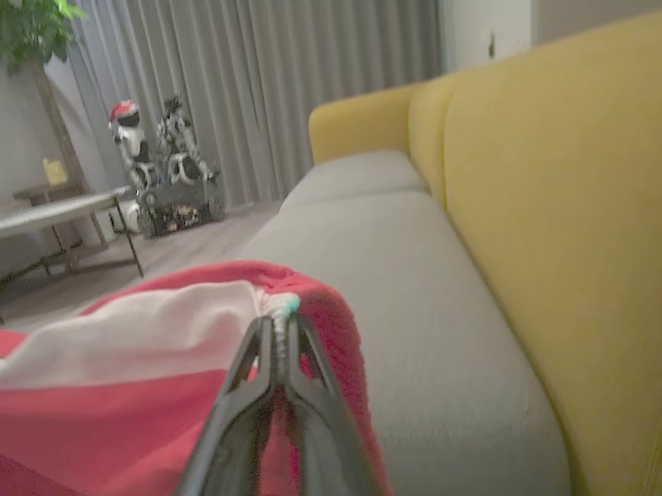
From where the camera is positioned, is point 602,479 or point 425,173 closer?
point 602,479

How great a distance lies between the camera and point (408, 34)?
330.9cm

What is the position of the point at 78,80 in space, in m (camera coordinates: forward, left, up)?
(3.557, 2.227, 1.496)

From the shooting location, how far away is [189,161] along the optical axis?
323.7 cm

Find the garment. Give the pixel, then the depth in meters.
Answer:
(15, 414), 0.122 meters

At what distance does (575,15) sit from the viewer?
121.4 cm

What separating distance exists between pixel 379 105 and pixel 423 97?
69.0 cm

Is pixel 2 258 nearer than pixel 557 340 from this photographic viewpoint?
No

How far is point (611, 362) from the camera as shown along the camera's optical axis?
385mm

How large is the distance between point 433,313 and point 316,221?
0.636 meters

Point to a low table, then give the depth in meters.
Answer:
(40, 219), 1.785 meters

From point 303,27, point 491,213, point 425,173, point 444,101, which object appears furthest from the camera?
point 303,27

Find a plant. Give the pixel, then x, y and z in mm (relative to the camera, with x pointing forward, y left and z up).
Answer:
(15, 11), at (2594, 2064, 1573)

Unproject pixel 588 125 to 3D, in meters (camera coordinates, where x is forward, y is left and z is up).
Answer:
(0.436, -0.241, 0.114)

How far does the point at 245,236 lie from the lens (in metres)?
2.651

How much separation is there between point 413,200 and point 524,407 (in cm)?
90.9

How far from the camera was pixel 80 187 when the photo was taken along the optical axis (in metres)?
2.885

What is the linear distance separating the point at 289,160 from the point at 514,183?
3132mm

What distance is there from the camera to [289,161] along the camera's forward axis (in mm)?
3639

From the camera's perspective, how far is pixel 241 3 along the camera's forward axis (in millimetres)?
3331
